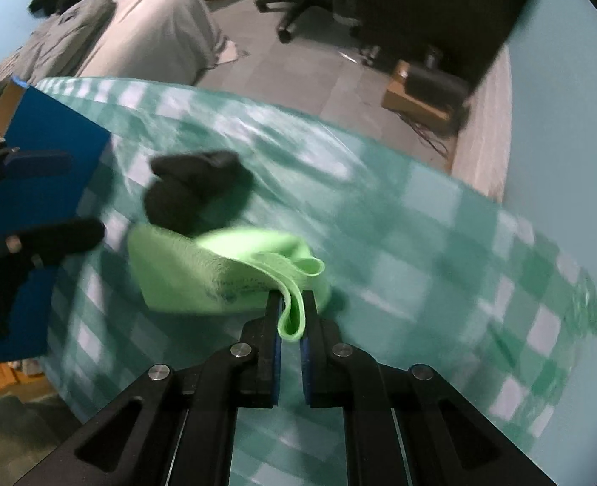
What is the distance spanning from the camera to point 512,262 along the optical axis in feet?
0.432

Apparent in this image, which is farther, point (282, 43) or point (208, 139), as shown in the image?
point (282, 43)

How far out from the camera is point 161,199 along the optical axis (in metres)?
0.138

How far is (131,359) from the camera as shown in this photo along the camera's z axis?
16.9 centimetres

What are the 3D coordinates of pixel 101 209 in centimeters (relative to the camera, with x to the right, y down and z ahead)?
(-17.6, -2.8, 18.6)

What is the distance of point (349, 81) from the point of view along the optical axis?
89.1 centimetres

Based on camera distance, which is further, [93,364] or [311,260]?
[93,364]

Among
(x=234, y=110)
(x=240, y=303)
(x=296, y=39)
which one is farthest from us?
(x=296, y=39)

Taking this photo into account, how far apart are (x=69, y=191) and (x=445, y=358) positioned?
1.101 feet

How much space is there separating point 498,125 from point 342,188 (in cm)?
61.5

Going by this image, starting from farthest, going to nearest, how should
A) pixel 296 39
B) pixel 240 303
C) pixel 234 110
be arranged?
1. pixel 296 39
2. pixel 234 110
3. pixel 240 303

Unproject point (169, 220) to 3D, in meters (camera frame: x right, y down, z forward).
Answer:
(-0.078, -0.013, 0.144)

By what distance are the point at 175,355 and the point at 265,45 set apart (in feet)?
4.209

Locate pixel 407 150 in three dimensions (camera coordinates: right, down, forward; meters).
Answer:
(0.394, -0.323, 0.837)

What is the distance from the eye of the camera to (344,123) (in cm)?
88.0

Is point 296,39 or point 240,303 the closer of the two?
point 240,303

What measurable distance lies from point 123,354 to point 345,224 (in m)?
0.206

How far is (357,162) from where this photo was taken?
0.502 feet

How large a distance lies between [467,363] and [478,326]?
0.99 inches

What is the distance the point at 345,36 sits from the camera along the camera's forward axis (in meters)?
0.908

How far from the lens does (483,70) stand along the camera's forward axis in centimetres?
55.5

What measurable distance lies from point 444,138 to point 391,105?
9.08 inches

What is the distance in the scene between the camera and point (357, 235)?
5.93 inches
